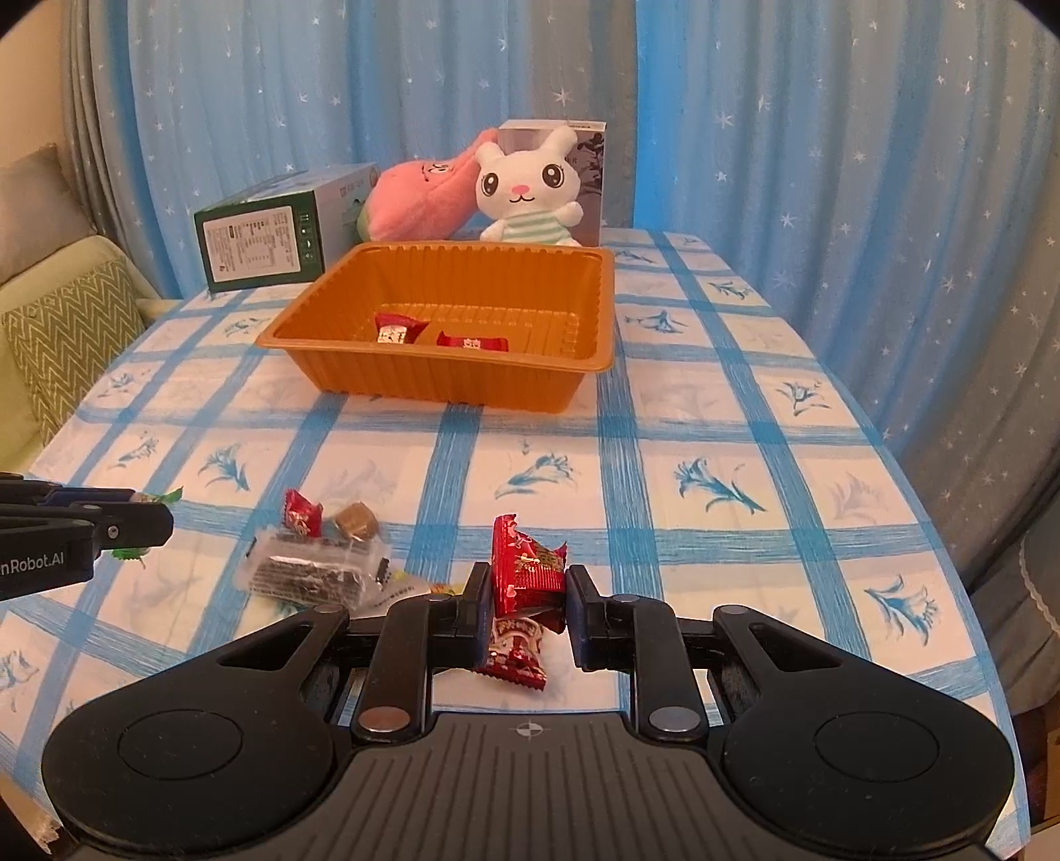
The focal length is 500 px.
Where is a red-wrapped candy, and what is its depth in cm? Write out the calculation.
Location: (391, 327)
Edge pixels: (376, 327), (425, 329)
Apparent span = sqrt((425 - 376)^2 + (329 - 327)^2) = 49 px
True span: about 4.2 cm
Distance = focal length * true span / apparent span = 500 * 4.2 / 49 = 42.9 cm
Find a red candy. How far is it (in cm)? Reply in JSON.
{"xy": [303, 515], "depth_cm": 27.4}
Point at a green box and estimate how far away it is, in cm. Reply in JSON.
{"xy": [281, 231], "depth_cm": 54.6}
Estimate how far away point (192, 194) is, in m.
0.96
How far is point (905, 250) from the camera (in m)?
0.65
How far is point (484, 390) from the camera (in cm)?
36.7
